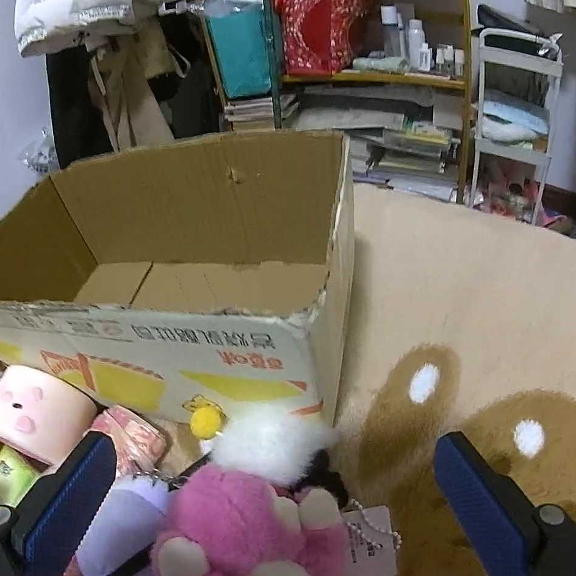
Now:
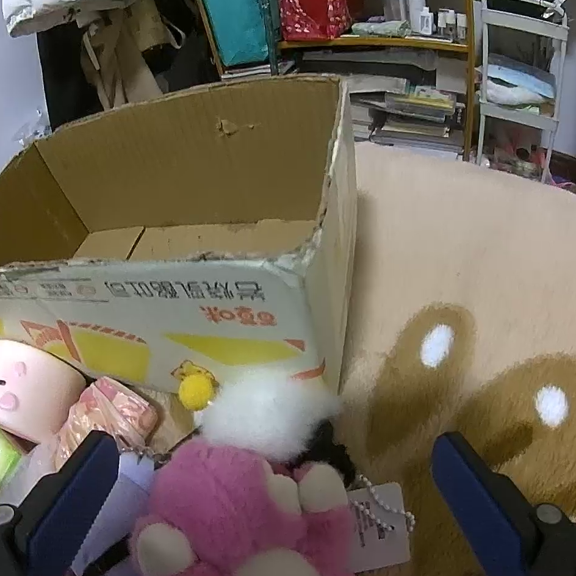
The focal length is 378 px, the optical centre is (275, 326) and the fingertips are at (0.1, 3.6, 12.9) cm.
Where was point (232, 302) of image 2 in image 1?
[246, 349]
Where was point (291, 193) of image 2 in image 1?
[294, 240]
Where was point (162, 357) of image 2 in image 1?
[175, 391]
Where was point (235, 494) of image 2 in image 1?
[245, 512]
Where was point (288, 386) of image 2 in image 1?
[290, 420]
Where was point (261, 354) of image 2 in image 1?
[267, 392]
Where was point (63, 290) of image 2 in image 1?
[89, 329]
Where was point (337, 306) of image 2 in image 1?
[335, 349]
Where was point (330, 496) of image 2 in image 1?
[327, 515]
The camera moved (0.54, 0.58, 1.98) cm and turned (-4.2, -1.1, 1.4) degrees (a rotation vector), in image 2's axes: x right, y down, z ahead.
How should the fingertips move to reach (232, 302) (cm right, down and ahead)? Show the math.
Match in image 1: (246, 349)
Lens distortion: small
With the camera's turn undone = (246, 349) rotated by (4.2, 1.1, -1.4) degrees = (254, 322)
Shift in x = 254 − 232 = 22 px
Pixels from centre = 254 − 275 = -21 px
Depth = (focal length × move right − pixels from centre × move ahead) / shift = (378 × 0.54 − (-21) × 1.98) / 22 = (204.12 − (-41.58)) / 22 = 245.7 / 22 = 11.2 cm
Right of the camera = (x − centre x) × depth / focal length = (232 − 275) × 11.2 / 378 = -1.3 cm
Down from the camera = (y − centre y) × depth / focal length = (302 − 326) × 11.2 / 378 = -0.7 cm
Offset = (right, down, depth) − fingertips = (-1.3, -0.7, 11.2) − (0.1, 3.6, 12.9) = (-1.4, -4.3, -1.7) cm
Between the fingers? no
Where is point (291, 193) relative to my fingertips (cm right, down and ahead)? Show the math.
Match in image 1: (294, 240)
Lens distortion: too large to triangulate
Estimated depth ≈ 24.2 cm
Right of the camera ≈ 1.1 cm
Down from the camera ≈ -8.9 cm
Offset = (right, down, depth) − fingertips = (1.1, -8.9, 24.2) − (0.1, 3.6, 12.9) = (1.0, -12.5, 11.3) cm
Between the fingers? no
